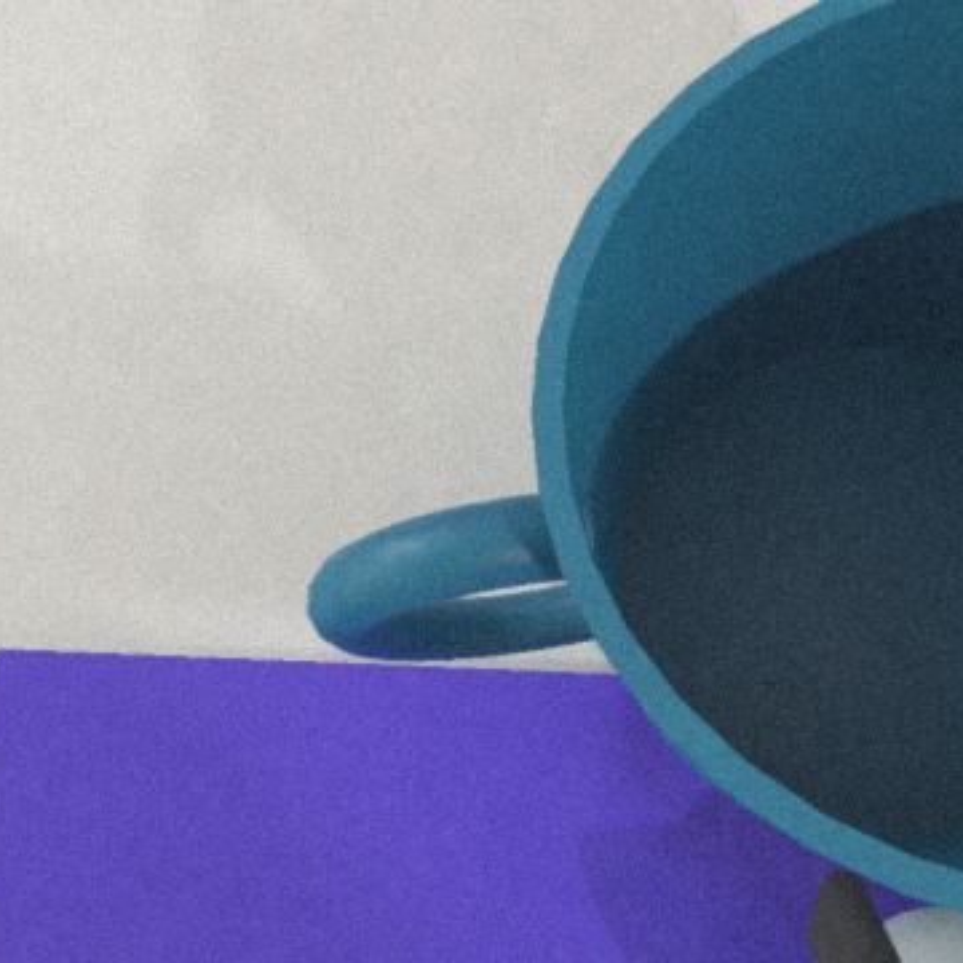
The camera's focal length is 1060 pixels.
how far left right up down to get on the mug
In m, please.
0.089 m to the right, then 0.022 m up
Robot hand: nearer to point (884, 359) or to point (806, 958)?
point (806, 958)
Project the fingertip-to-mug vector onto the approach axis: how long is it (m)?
0.074 m
